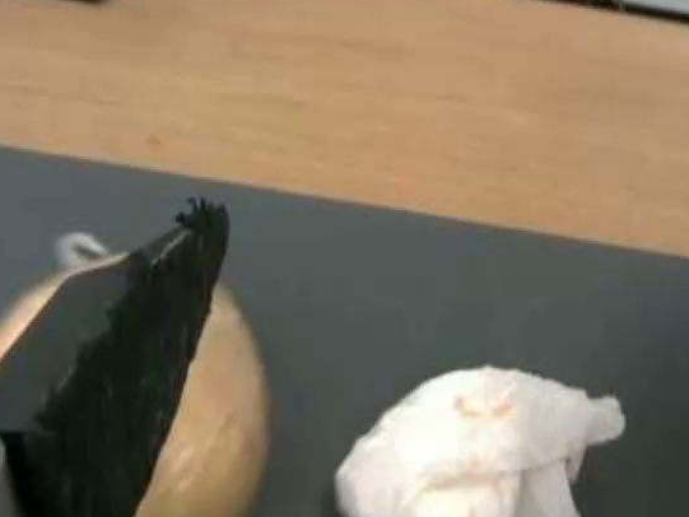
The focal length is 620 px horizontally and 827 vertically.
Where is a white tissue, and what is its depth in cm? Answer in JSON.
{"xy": [459, 478], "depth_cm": 17.3}
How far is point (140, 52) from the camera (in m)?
0.374
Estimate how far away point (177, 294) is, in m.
0.110
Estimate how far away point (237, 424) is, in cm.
16.8
